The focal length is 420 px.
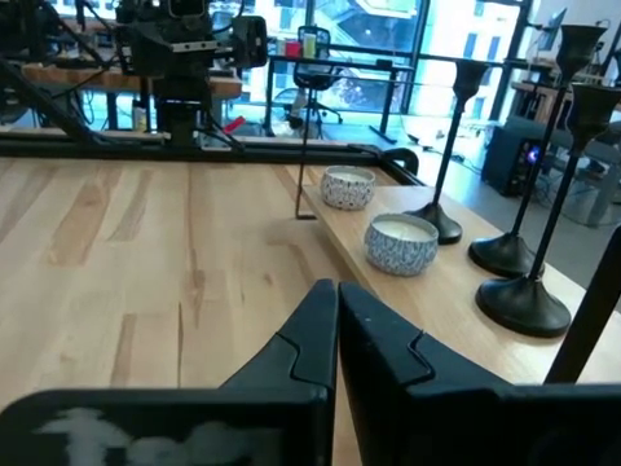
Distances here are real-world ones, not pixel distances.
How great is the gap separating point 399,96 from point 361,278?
13.796 ft

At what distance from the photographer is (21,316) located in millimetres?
326

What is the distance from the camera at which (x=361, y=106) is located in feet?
13.465

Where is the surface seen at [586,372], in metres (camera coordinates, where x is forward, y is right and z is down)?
(0.274, 0.181, 0.091)

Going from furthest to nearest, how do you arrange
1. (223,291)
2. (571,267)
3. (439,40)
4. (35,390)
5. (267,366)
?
1. (439,40)
2. (571,267)
3. (223,291)
4. (35,390)
5. (267,366)

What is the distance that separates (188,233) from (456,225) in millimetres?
295

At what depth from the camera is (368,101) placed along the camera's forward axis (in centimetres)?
410.3

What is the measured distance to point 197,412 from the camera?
35mm

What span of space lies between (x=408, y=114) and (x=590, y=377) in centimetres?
430.4

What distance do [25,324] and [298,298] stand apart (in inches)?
8.70

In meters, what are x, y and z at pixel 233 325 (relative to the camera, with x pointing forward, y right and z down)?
(0.347, -0.064, 0.076)

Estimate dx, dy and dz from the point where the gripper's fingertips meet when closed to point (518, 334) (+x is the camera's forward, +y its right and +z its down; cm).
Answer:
(19.1, 13.9, 5.4)

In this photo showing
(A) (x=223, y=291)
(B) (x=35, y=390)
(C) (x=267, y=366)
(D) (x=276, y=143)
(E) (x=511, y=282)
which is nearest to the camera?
(C) (x=267, y=366)

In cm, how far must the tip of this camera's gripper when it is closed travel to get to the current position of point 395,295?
23.0

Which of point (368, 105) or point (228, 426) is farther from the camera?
point (368, 105)

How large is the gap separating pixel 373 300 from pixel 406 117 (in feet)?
14.741

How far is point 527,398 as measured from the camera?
0.036m

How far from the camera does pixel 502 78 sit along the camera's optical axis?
423.3 cm

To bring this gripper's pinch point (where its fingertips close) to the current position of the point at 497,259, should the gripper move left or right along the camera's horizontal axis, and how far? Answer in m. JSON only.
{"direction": "right", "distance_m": 0.158}

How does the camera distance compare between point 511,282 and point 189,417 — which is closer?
point 189,417

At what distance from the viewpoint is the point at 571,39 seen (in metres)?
0.326

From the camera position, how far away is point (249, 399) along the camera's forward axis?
0.116 feet

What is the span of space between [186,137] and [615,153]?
3280mm

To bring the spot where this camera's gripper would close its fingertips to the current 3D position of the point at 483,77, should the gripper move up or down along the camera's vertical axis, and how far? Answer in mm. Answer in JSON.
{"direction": "up", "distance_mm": 158}

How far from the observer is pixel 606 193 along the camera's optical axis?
3025 millimetres

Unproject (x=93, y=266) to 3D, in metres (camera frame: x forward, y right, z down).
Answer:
(0.403, -0.210, 0.032)
